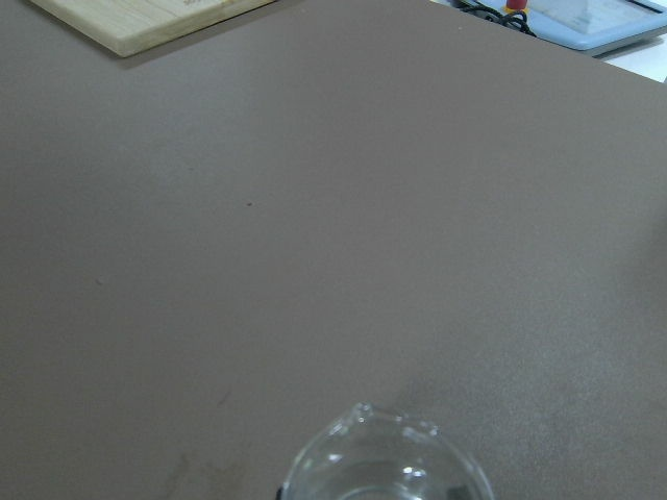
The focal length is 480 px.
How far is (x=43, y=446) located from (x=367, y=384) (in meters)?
0.14

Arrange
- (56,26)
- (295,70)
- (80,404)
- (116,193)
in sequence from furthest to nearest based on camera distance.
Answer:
(56,26), (295,70), (116,193), (80,404)

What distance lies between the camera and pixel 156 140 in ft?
1.12

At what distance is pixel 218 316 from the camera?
0.24m

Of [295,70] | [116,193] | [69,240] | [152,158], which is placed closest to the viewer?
[69,240]

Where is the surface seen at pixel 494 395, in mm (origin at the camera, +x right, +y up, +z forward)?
(72, -66, 217)

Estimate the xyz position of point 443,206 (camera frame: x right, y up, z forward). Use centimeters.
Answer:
(6.8, 2.6, 30.0)

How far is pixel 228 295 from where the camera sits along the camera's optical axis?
251mm

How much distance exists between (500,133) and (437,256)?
0.14 m

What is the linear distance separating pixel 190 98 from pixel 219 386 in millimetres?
251

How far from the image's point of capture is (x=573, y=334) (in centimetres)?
23.9

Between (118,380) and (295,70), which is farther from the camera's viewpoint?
(295,70)

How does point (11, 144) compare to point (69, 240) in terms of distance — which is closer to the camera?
point (69, 240)

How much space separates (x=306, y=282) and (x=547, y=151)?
204mm

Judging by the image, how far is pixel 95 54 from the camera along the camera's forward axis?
425mm

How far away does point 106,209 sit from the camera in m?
0.29

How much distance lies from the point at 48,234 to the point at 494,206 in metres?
0.27

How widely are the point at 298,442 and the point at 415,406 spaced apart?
0.174ft

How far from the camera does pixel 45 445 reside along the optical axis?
198mm

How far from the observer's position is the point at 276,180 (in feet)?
1.03

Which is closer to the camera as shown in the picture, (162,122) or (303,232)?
(303,232)

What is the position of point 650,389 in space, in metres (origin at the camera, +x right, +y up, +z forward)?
(0.145, -0.065, 0.220)

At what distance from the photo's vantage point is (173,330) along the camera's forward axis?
23.7 cm
